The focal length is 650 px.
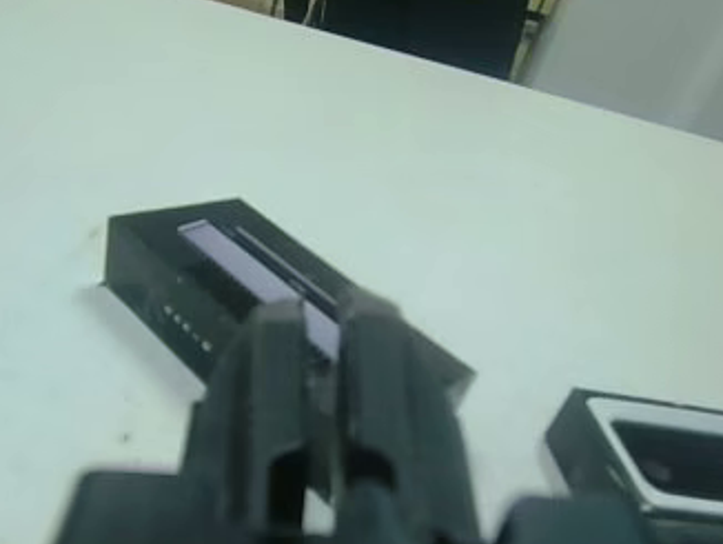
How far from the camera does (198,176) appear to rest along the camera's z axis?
0.315m

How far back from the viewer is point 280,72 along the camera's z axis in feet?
1.614

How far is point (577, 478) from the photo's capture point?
0.629 feet

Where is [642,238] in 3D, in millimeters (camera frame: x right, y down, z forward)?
(167, -19, 409)

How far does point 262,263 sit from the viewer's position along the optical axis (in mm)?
218

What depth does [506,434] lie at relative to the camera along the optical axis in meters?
0.214

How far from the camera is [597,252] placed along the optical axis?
37.2 cm

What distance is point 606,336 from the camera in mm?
294

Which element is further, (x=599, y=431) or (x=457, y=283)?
(x=457, y=283)

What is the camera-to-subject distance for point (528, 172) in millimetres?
456

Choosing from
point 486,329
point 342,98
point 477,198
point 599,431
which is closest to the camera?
point 599,431

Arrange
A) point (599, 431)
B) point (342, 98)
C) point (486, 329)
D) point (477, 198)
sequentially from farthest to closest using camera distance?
point (342, 98)
point (477, 198)
point (486, 329)
point (599, 431)

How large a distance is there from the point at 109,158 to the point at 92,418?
16.8 centimetres

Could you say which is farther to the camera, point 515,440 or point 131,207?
point 131,207

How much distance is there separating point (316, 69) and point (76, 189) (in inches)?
11.27

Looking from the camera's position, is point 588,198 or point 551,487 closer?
point 551,487

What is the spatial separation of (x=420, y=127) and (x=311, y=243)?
0.690 ft

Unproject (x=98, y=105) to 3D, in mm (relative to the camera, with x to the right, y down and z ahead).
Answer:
(-139, -87, 353)

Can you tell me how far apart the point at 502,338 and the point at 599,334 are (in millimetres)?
54

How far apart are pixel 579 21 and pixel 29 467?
8.933 feet

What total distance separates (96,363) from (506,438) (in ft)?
0.433

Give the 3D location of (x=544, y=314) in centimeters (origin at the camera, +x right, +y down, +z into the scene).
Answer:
(8.1, 1.9, 29.5)

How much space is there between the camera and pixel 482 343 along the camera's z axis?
0.259 meters
